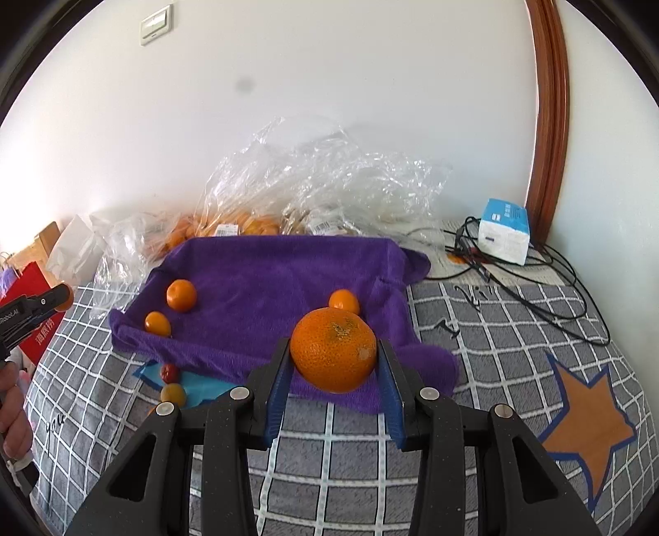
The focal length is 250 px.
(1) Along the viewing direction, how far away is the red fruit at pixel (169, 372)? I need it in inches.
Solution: approximately 8.1 in
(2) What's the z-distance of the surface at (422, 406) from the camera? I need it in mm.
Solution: approximately 72 mm
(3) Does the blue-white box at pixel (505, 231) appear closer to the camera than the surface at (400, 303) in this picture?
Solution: no
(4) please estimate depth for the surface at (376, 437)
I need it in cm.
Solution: approximately 17.2 cm
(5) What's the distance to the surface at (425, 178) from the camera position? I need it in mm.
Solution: approximately 358 mm
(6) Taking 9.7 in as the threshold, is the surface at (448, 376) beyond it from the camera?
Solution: no
